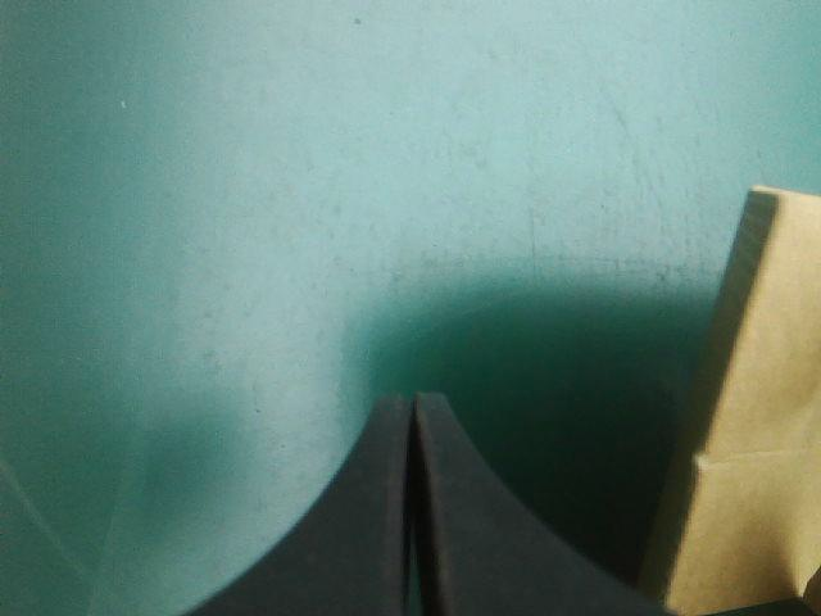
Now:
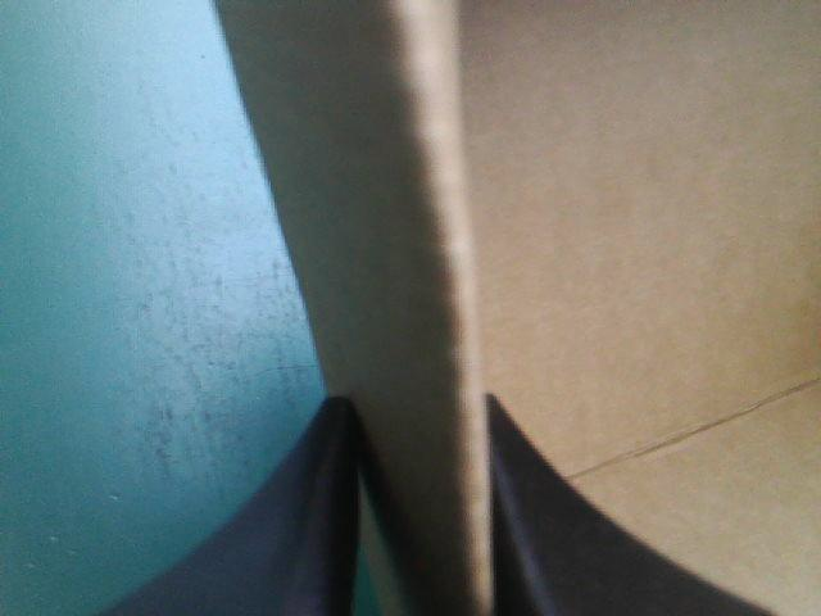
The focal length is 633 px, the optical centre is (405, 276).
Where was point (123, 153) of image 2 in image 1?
[668, 135]
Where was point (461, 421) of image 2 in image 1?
moved
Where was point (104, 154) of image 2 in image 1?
[654, 130]
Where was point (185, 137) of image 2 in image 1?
[715, 138]
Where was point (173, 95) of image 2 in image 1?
[712, 91]
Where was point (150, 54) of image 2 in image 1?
[699, 41]
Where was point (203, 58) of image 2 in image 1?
[737, 62]
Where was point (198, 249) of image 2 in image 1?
[713, 259]
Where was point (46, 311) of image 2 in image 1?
[595, 277]
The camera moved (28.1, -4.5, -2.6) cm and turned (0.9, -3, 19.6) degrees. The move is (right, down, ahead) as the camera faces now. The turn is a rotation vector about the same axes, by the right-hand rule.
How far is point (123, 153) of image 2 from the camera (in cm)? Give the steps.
Same point in image 1: (668, 135)
Lens distortion: small
With the camera's turn undone = (668, 135) rotated by (-0.9, 3, -19.6) degrees = (643, 55)
Shift in x = 643 - 123 = 520 px
Pixels from centre = 643 - 405 = 238 px
Depth = (focal length × move right - pixels from centre × move ahead) / shift = (633 × 28.1 - 238 × (-2.6)) / 520 = (17787.3 - (-618.8)) / 520 = 18406.1 / 520 = 35.4 cm
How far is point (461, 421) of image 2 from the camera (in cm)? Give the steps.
Same point in image 1: it moved, so can't triangulate
Estimated depth ≈ 8.5 cm
